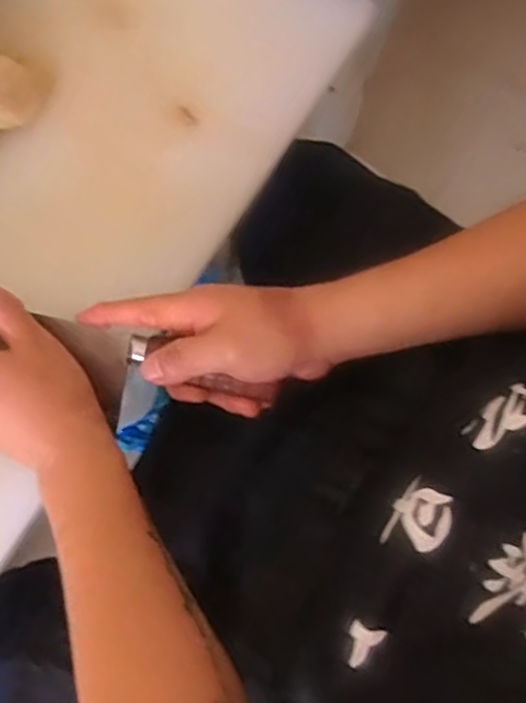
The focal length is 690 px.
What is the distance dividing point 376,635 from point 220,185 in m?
0.36

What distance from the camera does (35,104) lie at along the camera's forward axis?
0.54m

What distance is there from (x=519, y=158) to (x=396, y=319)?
1169mm

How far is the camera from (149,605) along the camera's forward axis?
369 mm

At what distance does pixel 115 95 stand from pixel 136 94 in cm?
1.7

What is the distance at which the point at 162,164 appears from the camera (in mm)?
543

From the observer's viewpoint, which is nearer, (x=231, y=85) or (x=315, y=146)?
(x=231, y=85)

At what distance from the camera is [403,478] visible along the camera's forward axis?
371 millimetres

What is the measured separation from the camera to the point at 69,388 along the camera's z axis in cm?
44.4

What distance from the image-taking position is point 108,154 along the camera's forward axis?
54.7 cm

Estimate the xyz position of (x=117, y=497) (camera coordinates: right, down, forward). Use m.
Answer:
(-0.088, 0.087, 0.412)

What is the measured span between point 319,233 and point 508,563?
541 mm

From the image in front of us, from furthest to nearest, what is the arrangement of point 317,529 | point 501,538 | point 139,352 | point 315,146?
point 315,146, point 139,352, point 317,529, point 501,538

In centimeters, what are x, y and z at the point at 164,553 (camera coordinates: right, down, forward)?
(-5.8, 11.7, 40.5)

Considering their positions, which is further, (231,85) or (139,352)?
(231,85)

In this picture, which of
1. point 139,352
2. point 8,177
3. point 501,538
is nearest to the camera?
point 501,538

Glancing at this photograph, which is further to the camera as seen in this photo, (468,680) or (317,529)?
(317,529)

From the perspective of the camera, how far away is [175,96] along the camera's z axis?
1.795 ft

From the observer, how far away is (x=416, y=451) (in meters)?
0.38

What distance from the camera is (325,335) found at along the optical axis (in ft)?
1.41

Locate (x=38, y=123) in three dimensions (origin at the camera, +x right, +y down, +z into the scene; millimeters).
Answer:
(-182, -184, 541)

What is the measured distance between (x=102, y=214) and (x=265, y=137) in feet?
0.48

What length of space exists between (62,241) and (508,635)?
0.43 m
